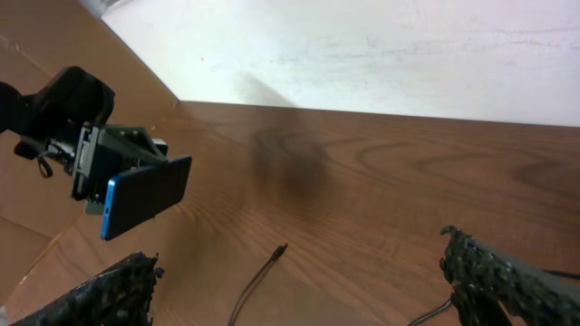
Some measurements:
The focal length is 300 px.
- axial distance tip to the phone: 22.9 centimeters
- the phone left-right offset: Left 16.8 centimeters
